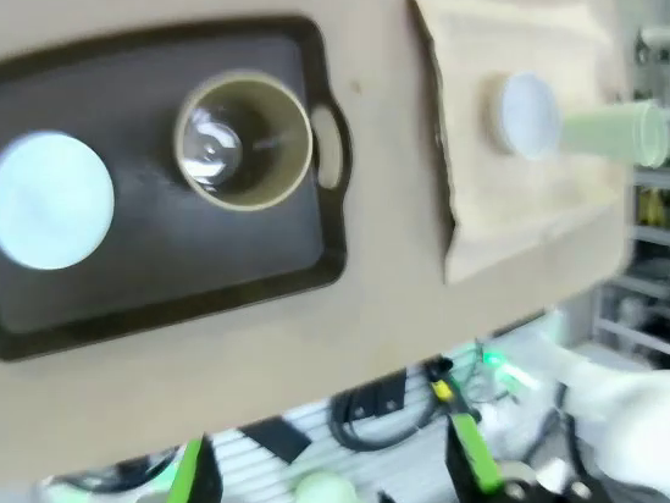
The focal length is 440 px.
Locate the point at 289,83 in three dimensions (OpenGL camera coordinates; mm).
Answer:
(-46, 177, -444)

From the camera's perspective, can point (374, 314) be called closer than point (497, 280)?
Yes

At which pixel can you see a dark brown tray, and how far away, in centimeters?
(151, 294), 41.6 centimeters

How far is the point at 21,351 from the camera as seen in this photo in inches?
13.82

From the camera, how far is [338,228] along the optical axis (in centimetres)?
49.5

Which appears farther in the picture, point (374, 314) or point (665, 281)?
point (665, 281)

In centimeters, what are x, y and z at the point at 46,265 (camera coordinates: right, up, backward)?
(-24.8, -0.9, -32.7)

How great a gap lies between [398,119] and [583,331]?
2.13 metres

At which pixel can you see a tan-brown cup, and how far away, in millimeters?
(244, 138), 422 millimeters

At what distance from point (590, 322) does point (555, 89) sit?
193.3cm

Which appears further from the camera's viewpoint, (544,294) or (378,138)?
(544,294)

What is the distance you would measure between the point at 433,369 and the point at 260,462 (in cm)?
35.3

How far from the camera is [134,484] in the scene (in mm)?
538

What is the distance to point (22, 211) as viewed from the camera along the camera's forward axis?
317 mm

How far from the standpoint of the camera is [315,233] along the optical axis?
19.46 inches

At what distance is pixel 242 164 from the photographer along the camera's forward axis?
1.394 ft

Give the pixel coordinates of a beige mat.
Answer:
[504,205]

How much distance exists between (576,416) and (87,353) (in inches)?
30.71

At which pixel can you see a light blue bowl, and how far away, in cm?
(46, 199), 32.7 cm

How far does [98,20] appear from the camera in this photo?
0.34 m

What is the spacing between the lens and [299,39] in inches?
16.92
